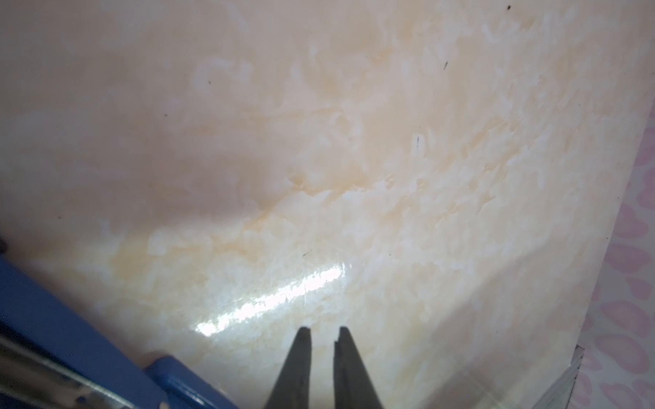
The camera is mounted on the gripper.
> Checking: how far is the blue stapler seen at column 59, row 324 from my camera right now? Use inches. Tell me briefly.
It's 3.2 inches away.
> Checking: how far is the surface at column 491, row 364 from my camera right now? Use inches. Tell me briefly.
It's 12.5 inches away.
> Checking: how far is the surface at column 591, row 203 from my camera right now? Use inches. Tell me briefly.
It's 13.4 inches away.
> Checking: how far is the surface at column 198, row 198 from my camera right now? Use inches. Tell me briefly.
It's 4.3 inches away.
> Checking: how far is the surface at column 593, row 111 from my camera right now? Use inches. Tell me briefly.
It's 10.8 inches away.
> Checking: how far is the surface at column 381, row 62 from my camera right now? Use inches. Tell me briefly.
It's 5.3 inches away.
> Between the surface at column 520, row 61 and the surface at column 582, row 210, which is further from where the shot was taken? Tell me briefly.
I think the surface at column 582, row 210.
